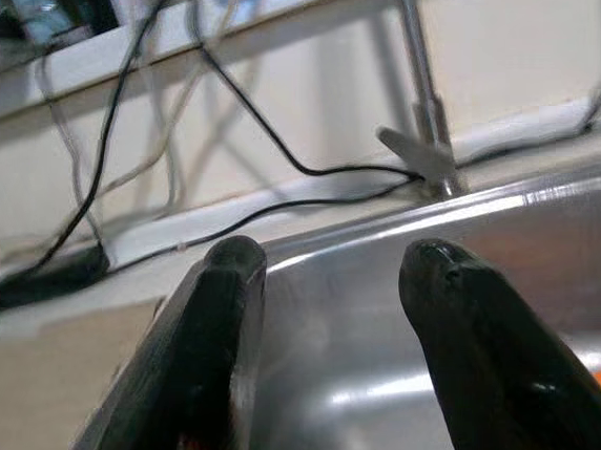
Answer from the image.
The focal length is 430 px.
From where the picture was taken, point (174, 181) is about 47.9 cm away.
In camera coordinates, point (256, 68) has a depth of 42.2 cm.
Compared with point (438, 153), point (571, 116) is farther from the lens by 6.6 cm.
The z-distance from the camera to point (112, 229) is 50.5 cm.
